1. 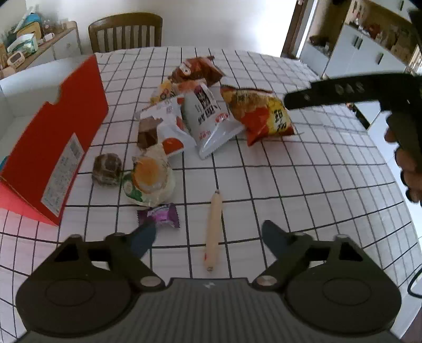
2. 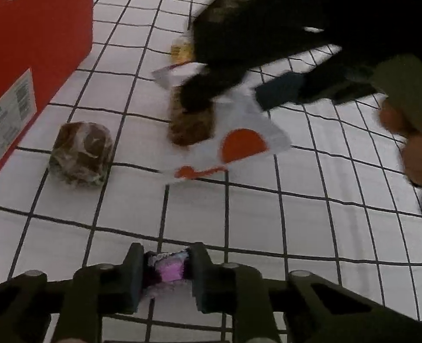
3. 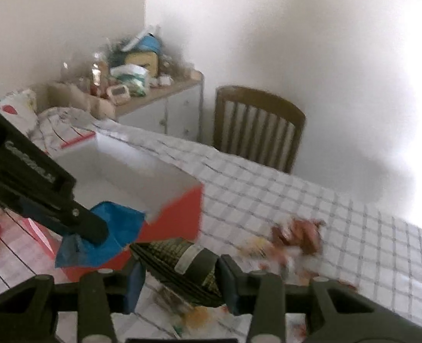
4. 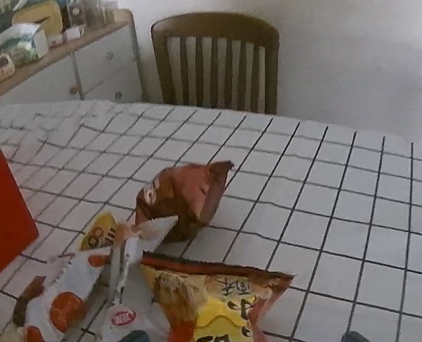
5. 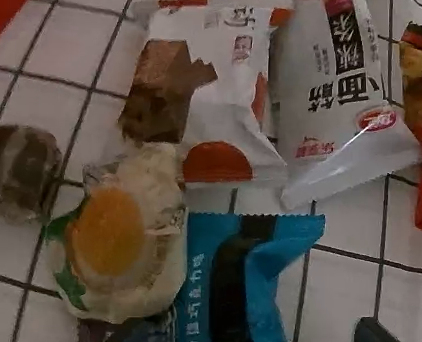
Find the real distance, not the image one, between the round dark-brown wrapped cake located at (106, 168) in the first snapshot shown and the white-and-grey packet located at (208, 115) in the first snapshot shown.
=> ~13.7 centimetres
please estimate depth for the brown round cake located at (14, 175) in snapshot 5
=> ~16.9 centimetres
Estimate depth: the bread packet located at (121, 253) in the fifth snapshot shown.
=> ~16.0 centimetres
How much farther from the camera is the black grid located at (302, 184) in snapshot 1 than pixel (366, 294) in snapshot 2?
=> 5.9 centimetres
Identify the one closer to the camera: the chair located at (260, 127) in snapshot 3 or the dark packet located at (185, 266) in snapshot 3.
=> the dark packet
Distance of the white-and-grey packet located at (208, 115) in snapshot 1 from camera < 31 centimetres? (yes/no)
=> yes
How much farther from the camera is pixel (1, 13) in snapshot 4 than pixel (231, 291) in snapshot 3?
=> 89.5 centimetres
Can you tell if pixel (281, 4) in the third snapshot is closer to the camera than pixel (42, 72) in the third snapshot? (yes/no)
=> no
